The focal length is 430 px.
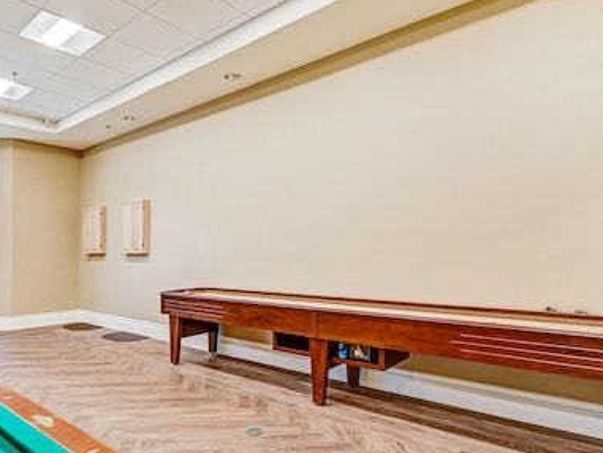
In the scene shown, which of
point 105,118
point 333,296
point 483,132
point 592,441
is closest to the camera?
point 592,441

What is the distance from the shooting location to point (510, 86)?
11.2ft

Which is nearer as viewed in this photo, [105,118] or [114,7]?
[114,7]

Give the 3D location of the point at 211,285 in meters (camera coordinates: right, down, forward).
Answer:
(-1.13, 0.75, 5.19)

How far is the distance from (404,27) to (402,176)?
1.27 meters

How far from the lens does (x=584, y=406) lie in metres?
2.91

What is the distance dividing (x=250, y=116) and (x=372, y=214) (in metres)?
1.95

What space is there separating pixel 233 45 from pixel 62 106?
3168 mm

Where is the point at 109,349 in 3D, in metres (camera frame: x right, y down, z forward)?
(-2.44, 1.56, 5.16)

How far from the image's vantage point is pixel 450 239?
3.55 meters

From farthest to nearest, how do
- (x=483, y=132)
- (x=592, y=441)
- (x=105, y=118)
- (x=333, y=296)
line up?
(x=105, y=118) → (x=333, y=296) → (x=483, y=132) → (x=592, y=441)

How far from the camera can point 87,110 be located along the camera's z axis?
5922 millimetres

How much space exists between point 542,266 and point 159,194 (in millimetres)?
4734

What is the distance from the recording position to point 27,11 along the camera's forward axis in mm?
3681

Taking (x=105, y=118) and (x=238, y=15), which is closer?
(x=238, y=15)

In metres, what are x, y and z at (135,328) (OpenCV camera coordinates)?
(-2.52, 1.55, 6.19)

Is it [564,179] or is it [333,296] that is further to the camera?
[333,296]

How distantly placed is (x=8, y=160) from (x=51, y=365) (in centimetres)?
398

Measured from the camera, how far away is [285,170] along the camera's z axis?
4.62 m

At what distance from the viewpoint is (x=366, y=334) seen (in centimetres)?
309

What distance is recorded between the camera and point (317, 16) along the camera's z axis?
3.67 m

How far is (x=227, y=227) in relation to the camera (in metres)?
5.09

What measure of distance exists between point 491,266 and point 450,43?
1.82 m
